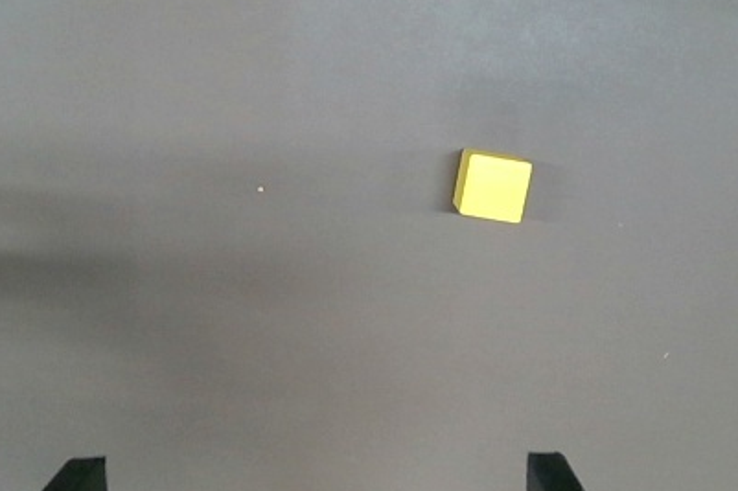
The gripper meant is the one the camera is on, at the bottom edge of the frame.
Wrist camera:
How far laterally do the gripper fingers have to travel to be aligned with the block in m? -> Probably 0.116 meters to the right.
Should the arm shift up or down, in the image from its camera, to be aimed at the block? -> That's a move up.
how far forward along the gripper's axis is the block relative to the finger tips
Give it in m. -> Close to 0.403 meters.
